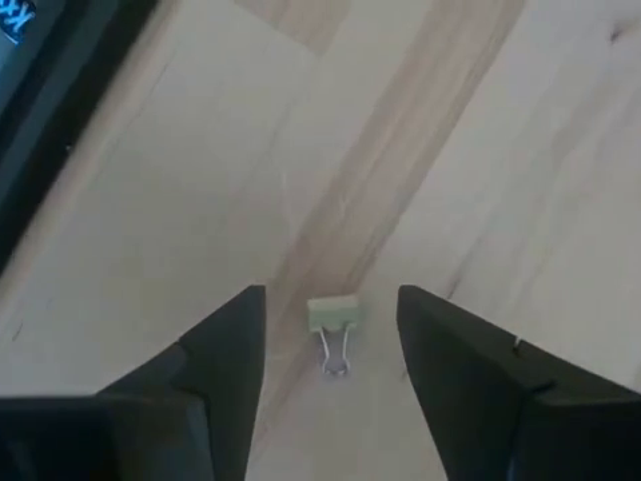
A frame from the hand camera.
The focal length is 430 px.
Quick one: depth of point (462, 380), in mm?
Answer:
77 mm
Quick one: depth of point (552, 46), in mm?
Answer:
136 mm
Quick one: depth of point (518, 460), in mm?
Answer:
62 mm
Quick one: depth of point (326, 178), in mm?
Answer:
127 mm
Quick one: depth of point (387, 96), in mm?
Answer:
129 mm
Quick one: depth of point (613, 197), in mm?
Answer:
142 mm
